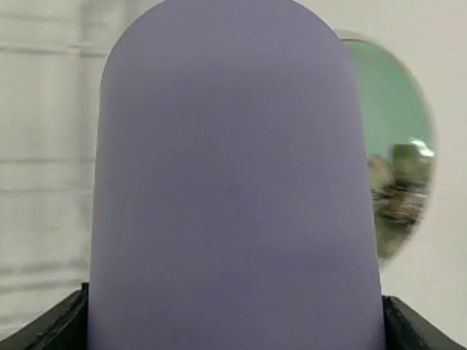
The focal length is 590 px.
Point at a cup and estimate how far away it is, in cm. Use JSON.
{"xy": [230, 248], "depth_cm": 11.0}
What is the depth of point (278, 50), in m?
0.132
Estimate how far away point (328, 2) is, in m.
0.447
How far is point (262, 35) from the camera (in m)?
0.132
